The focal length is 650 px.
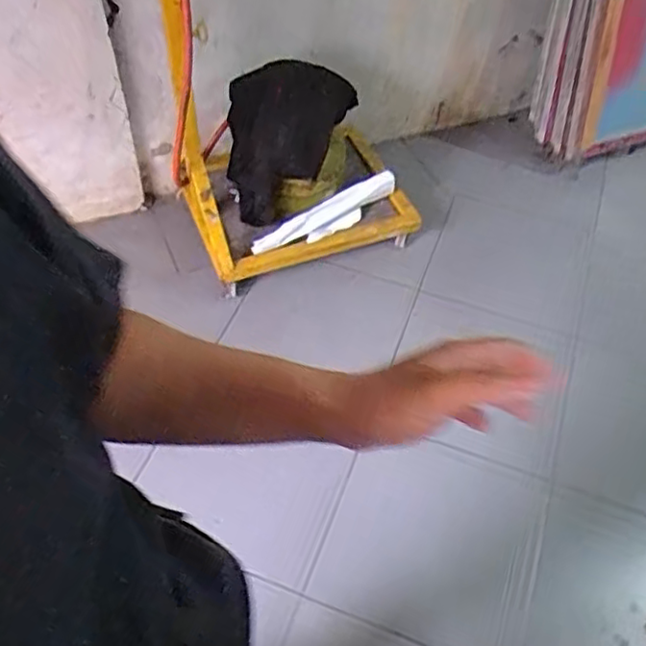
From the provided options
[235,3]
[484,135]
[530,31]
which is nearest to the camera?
[235,3]

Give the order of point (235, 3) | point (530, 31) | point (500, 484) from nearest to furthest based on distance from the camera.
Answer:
point (500, 484), point (235, 3), point (530, 31)

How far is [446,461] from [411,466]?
3.03 inches

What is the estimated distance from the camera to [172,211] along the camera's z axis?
1823 mm

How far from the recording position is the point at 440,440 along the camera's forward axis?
142.6 cm

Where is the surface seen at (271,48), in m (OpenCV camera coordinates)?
(-0.133, -0.711, 1.695)

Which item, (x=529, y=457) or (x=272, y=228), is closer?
(x=529, y=457)

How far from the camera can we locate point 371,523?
1420 mm

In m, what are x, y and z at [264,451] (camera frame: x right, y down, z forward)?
(-0.134, 0.295, 1.503)

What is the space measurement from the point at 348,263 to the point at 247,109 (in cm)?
46.7

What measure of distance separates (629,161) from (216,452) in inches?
57.63

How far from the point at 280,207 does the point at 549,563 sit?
3.361 feet

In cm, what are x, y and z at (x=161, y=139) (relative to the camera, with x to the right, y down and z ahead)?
(-40.0, -45.3, 161.8)

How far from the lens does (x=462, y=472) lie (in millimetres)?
1409

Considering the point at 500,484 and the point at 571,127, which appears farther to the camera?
the point at 571,127

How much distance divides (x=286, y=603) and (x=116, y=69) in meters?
1.185

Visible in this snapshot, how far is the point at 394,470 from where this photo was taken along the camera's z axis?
1456 millimetres

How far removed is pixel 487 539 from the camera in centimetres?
135.6

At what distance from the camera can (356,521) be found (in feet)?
4.681

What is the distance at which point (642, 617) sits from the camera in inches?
48.51

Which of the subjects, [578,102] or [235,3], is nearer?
[235,3]

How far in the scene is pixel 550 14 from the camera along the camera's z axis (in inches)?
73.03

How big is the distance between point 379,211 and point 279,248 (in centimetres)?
28.0
